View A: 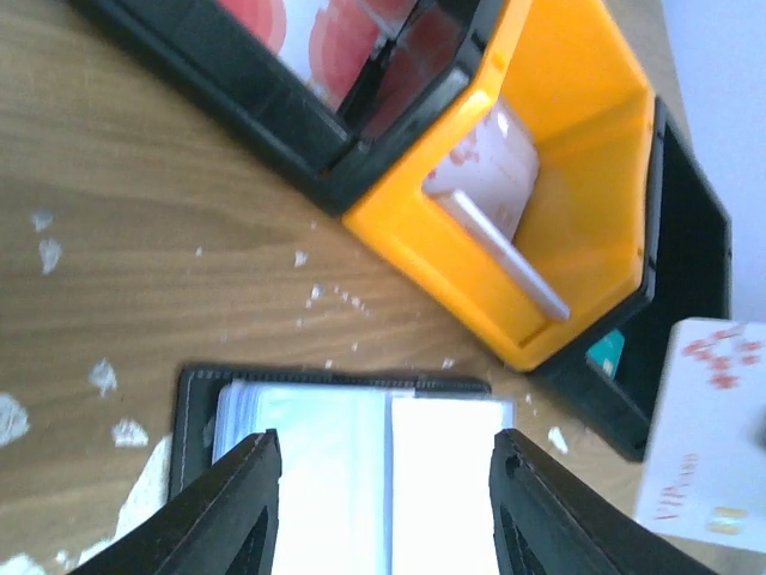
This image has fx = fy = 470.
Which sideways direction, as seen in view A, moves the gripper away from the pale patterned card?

left

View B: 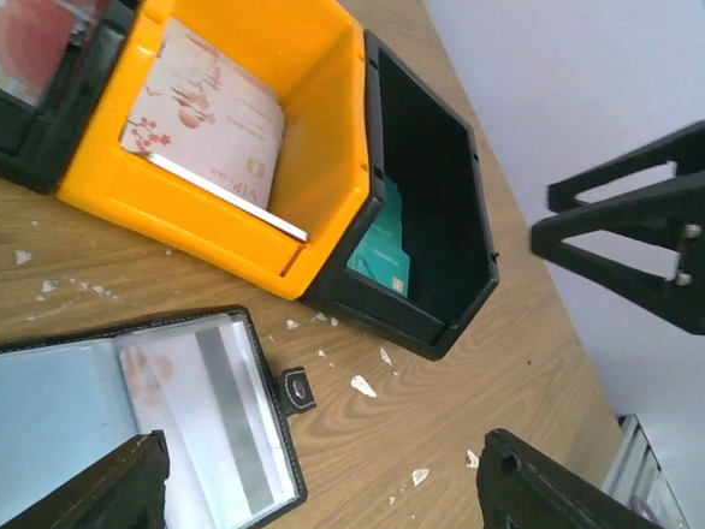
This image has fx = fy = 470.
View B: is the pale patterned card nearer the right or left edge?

left

